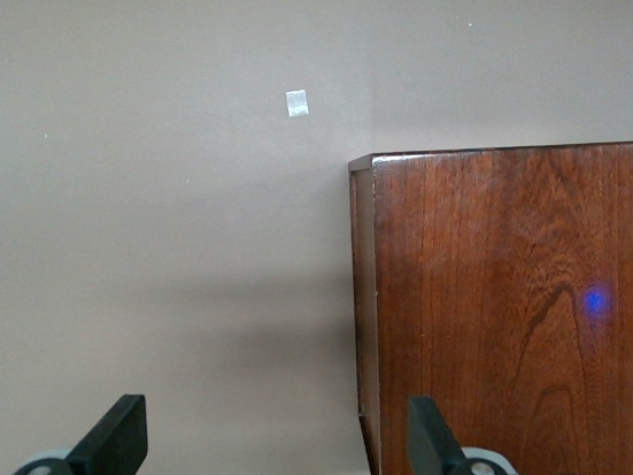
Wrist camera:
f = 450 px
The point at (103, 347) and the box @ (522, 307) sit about 50.6cm from each other.
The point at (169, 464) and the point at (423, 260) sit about 47.7cm from each other.
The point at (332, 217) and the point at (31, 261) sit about 39.2cm from each other.
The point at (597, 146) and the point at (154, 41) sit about 48.5cm from each other.
